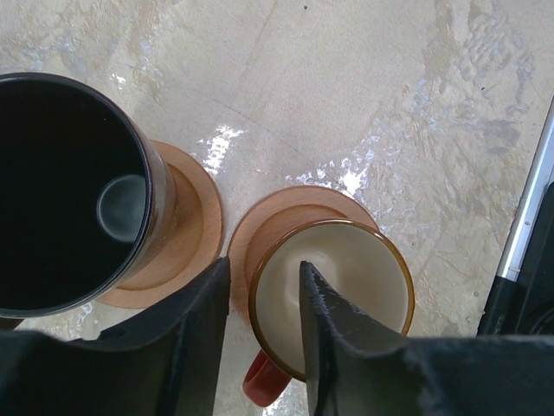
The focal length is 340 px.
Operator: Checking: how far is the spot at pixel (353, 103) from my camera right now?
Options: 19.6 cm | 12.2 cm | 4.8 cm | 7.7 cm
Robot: 19.6 cm
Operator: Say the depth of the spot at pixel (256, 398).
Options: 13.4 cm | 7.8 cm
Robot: 13.4 cm
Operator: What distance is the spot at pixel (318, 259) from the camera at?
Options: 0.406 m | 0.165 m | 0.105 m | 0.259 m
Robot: 0.165 m
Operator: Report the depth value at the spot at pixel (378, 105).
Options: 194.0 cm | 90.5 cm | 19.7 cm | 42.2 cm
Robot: 19.7 cm
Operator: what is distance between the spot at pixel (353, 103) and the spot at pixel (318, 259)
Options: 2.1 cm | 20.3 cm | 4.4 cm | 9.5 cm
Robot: 9.5 cm
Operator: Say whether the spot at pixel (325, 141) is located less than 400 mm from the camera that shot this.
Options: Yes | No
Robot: Yes
